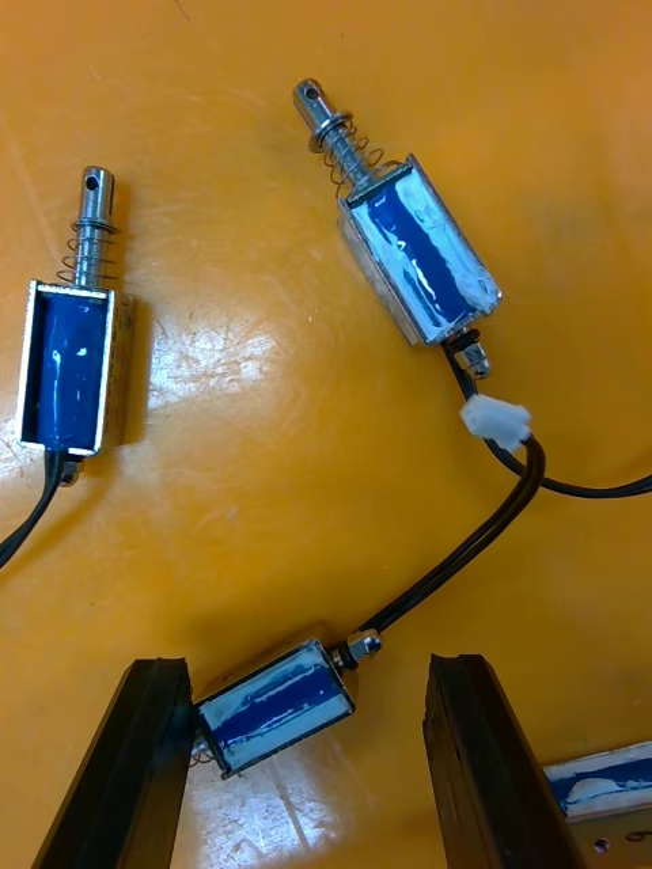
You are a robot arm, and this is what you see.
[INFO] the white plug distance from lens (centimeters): 10.7
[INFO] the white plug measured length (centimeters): 1.4
